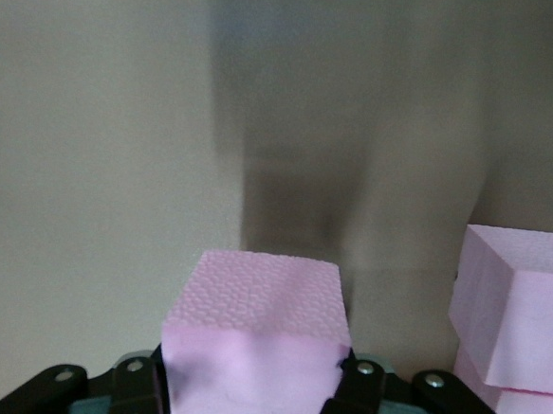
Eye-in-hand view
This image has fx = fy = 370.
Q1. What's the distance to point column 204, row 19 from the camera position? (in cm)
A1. About 18.5 centimetres.

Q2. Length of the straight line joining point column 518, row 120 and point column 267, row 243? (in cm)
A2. About 15.2 centimetres.

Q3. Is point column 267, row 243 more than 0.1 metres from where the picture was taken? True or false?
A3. True.

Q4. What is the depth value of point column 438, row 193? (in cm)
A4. About 20.6 centimetres.

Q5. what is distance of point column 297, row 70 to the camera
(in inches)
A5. About 7.5 inches.

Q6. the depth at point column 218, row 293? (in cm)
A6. About 13.3 centimetres.

